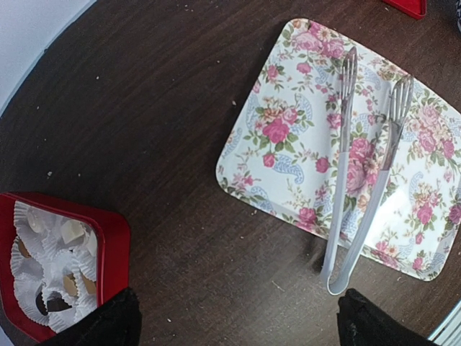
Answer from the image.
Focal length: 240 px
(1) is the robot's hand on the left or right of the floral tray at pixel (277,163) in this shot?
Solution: Left.
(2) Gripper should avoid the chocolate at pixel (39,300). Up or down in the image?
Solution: Up.
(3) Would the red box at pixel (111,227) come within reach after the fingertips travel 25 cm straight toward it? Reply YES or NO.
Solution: YES.
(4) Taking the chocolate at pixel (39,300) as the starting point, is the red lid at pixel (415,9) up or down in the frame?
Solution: Up.
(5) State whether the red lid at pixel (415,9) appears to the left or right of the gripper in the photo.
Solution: Right.
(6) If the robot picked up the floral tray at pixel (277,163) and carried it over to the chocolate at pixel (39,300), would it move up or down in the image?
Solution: Down.
